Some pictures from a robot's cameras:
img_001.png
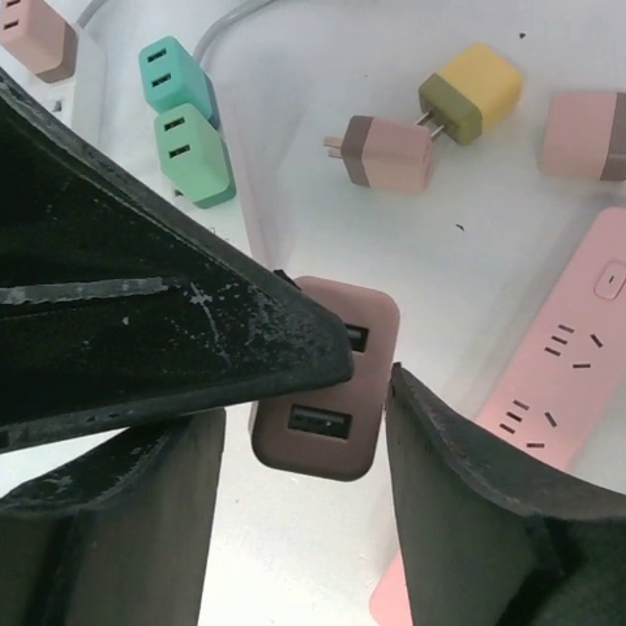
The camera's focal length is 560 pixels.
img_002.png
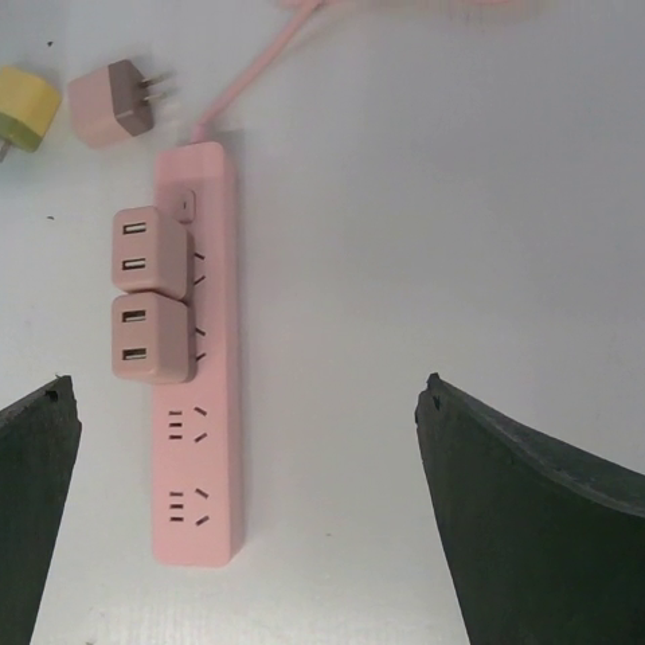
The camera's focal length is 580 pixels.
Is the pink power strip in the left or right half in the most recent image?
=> Left.
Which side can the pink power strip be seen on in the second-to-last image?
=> Right.
